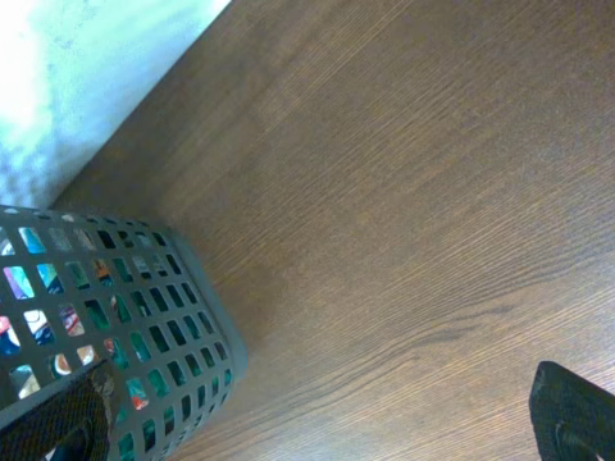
Need depth of pixel (33, 249) from the camera. [centimeters] Round it. Reply in plain English. -> About 33 centimeters.
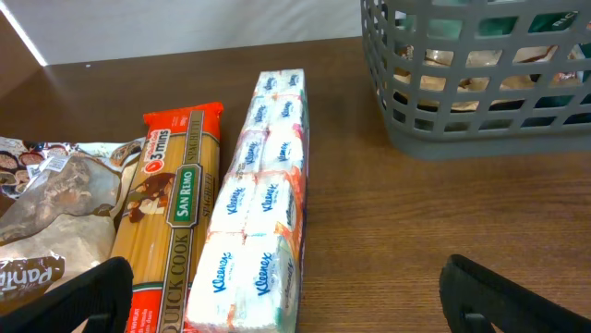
Need depth of pixel (349, 264) from the camera. [centimeters] Round it. Reply in plain English. -> About 24 centimeters.
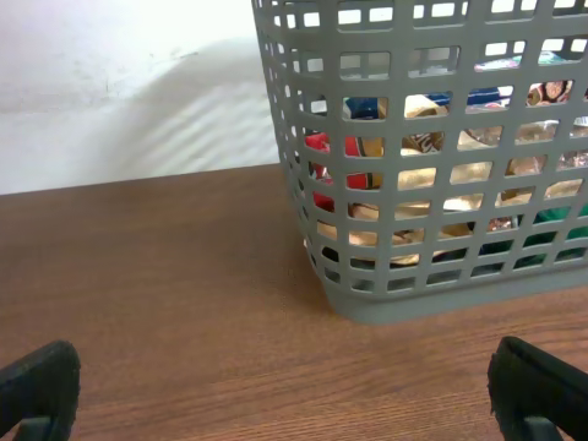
Need depth of pixel (88, 156) from the camera. [centimeters] Round it. Reply in plain English. -> About 58 centimeters.
